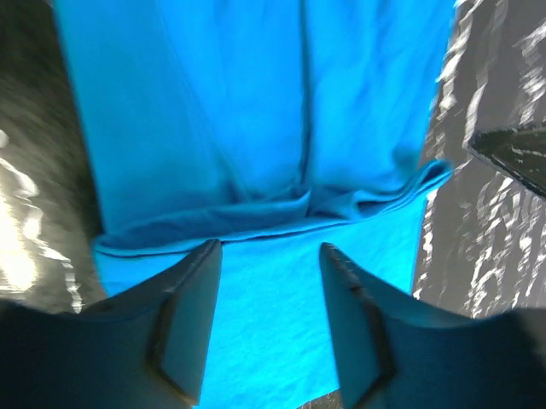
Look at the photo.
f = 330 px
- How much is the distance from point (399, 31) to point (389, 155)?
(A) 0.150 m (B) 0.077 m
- B
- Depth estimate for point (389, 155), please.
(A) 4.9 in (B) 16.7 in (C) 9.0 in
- C
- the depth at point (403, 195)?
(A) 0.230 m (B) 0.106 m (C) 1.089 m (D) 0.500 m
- A
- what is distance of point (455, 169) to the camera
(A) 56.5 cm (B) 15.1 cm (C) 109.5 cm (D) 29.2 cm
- D
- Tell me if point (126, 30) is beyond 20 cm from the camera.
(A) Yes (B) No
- B
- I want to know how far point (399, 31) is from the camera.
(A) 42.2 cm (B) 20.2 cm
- B
